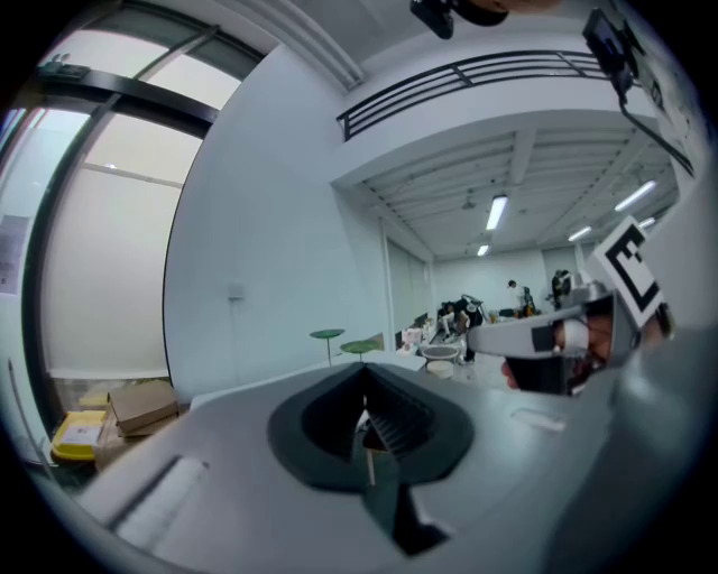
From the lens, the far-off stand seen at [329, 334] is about seventy-seven centimetres away.
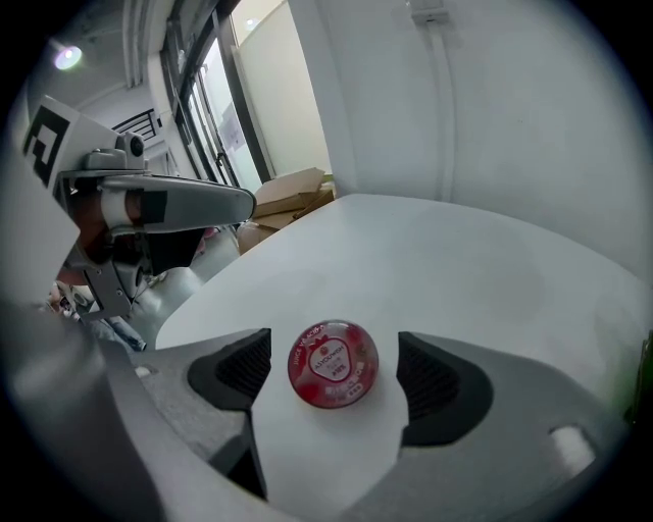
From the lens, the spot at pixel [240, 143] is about one hundred twelve centimetres away.
